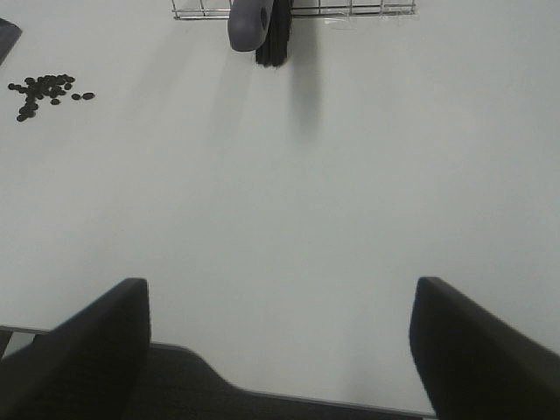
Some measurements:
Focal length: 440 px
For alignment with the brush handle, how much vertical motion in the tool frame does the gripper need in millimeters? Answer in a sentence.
In the tool frame, the up-or-down offset from the tool line to the brush handle is 80 millimetres up.
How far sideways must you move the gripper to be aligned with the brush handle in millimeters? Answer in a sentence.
The off-center distance of the brush handle from the gripper centerline is 18 millimetres to the left.
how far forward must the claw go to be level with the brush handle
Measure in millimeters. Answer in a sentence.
Moving straight along its axis, the tool tip reaches the level of the brush handle after 262 millimetres.
